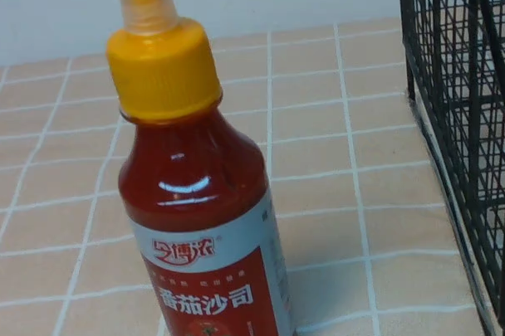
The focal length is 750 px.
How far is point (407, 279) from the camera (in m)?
0.346
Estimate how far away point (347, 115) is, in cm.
46.5
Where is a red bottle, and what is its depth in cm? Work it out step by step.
Position in the image: (203, 226)
Edge pixels: (123, 203), (262, 155)
Apparent span = √((262 - 123)² + (203 - 155)²) = 147 px
Actual span ≈ 4.9 cm
Distance from the camera = focal length × actual span / apparent span = 750 × 4.9 / 147 = 25.0 cm
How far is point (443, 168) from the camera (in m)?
0.391
